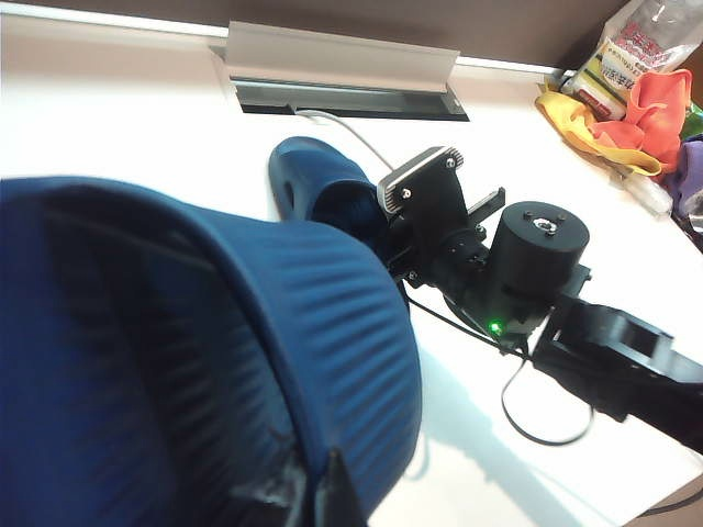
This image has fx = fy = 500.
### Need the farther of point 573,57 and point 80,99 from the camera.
point 573,57

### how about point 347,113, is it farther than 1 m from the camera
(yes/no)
no

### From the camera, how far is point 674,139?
0.834 m

